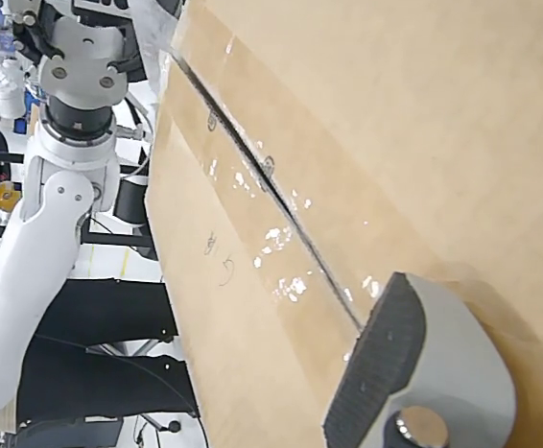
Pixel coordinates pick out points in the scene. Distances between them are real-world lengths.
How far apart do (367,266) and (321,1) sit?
8.6cm

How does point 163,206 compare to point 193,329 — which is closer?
point 193,329

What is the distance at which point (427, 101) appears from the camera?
0.114 meters

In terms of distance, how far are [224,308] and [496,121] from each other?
0.448 ft

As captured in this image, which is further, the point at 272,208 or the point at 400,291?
the point at 272,208

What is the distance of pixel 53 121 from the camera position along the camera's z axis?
1.341 ft

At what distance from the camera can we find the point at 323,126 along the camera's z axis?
0.149 meters

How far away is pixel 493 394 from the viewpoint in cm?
8.1

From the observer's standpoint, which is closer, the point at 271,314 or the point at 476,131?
the point at 476,131

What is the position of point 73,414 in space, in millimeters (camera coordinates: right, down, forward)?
(-409, 407, 894)

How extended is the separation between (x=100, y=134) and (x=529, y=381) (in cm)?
41.4

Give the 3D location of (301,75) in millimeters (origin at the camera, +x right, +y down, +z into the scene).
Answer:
(10, -48, 162)

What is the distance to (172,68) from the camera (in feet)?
0.942

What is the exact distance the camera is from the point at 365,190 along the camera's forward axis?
0.426ft

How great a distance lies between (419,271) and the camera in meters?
0.112

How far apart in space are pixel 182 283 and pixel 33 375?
786 millimetres

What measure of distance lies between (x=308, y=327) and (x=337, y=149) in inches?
2.18

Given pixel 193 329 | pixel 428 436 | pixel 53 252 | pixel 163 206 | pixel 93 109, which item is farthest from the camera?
pixel 53 252

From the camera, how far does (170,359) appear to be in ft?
3.252

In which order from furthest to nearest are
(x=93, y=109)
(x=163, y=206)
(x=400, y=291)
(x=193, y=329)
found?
(x=93, y=109), (x=163, y=206), (x=193, y=329), (x=400, y=291)

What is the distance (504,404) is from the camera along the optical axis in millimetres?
81

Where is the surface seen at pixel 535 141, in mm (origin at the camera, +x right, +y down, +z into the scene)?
(46, -14, 91)

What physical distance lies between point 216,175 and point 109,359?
0.837 meters
